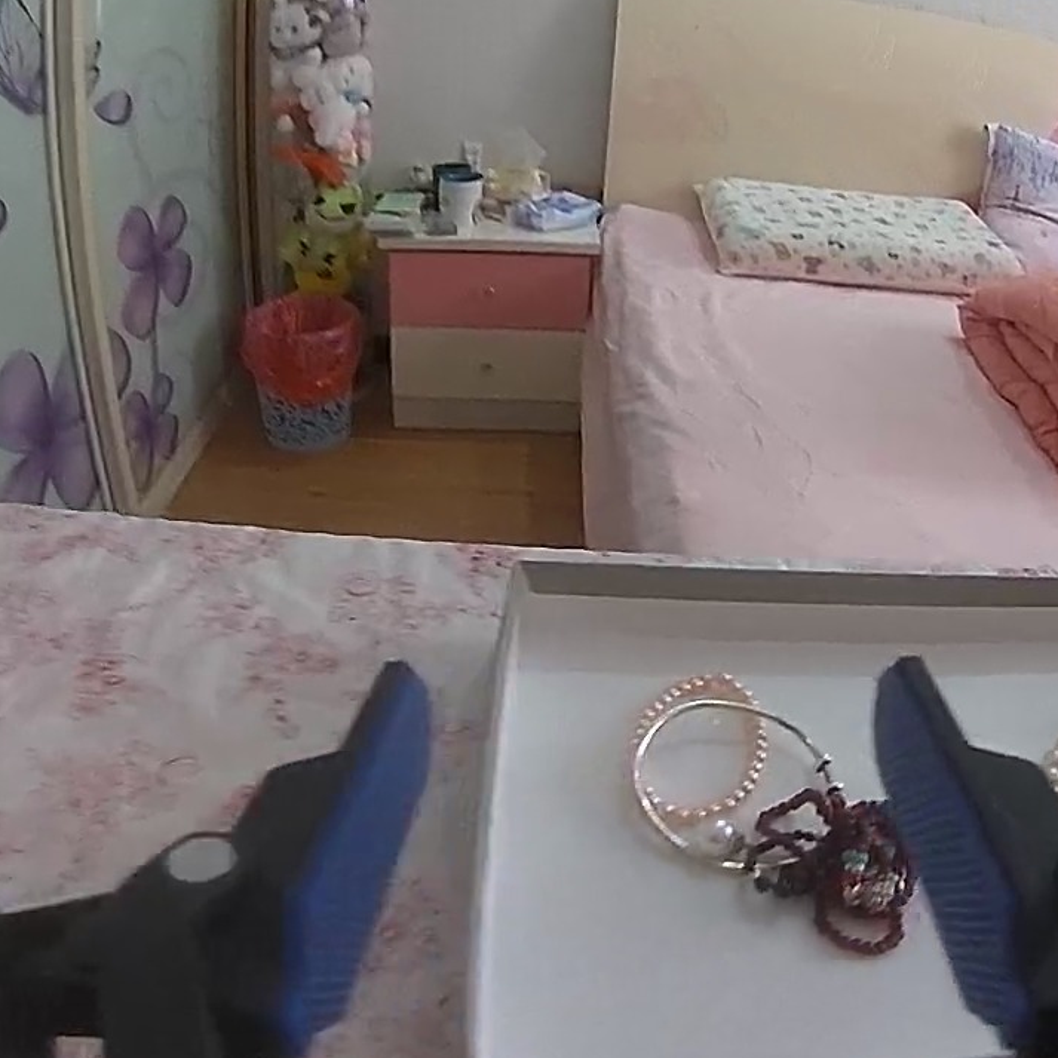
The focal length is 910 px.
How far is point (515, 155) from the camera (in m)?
2.087
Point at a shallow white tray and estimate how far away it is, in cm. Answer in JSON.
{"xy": [638, 978], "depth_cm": 22.6}
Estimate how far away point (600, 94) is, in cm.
205.3
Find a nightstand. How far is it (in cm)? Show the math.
Position in the image: (490, 315)
Opposite edges: (484, 428), (489, 224)
Span in pixels = √((489 - 484)² + (428 - 224)²) = 204 px
Real span ≈ 45.4 cm
Depth = focal length · real span / span in pixels = 910 · 45.4 / 204 = 202.5 cm
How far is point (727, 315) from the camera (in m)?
1.577
